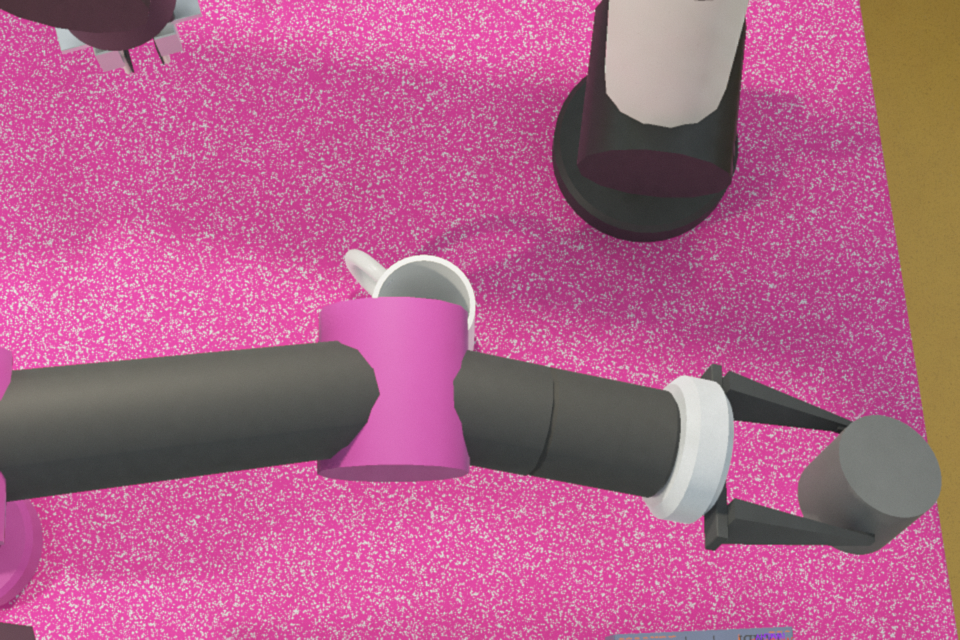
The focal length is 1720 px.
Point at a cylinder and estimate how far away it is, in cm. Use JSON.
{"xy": [871, 481], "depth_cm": 83.4}
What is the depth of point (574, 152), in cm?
118.3
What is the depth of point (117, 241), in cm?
120.3
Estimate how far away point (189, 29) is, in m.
1.24
